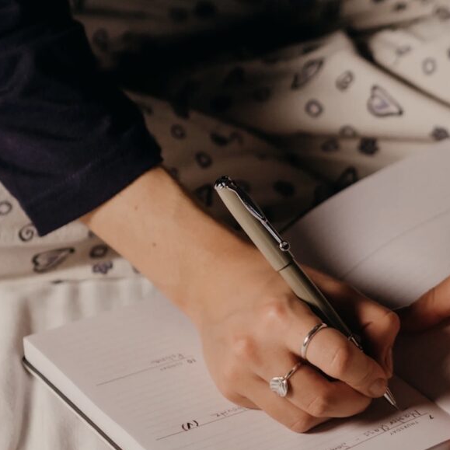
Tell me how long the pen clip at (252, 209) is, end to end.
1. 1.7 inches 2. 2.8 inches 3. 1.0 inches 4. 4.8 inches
1

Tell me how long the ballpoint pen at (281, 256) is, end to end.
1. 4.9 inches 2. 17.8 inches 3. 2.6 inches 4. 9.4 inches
1

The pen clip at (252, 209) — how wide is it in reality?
0.2 inches.

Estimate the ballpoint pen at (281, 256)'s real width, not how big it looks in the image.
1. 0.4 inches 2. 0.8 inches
1

